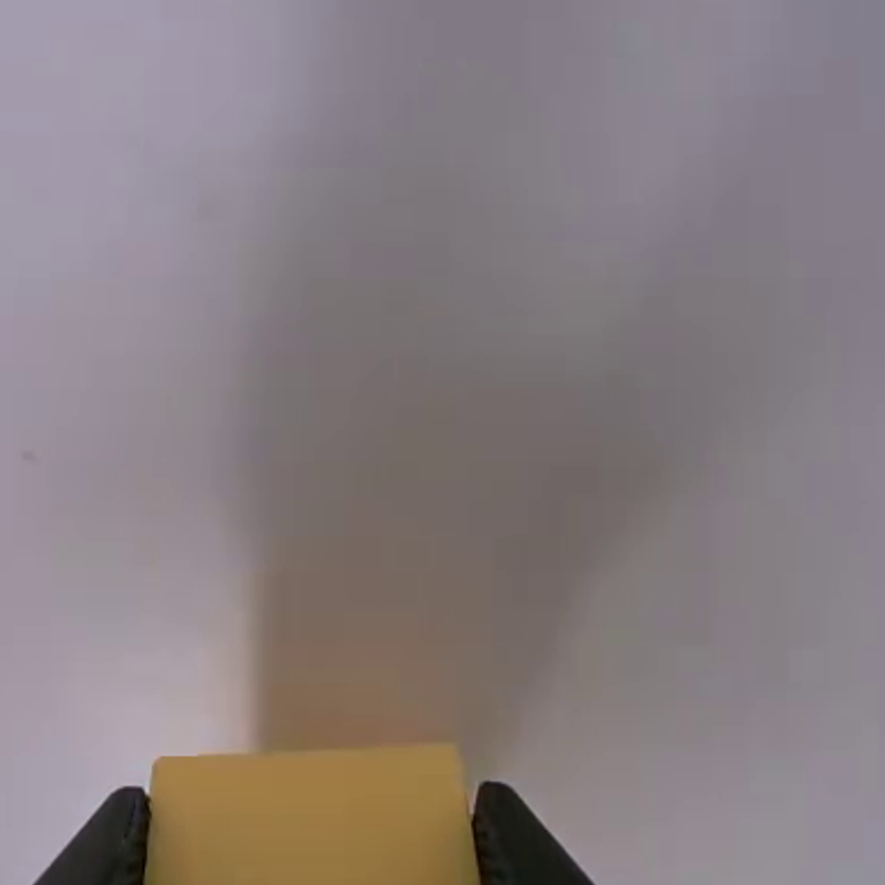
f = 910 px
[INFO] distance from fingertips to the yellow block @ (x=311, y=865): 1.0 centimeters
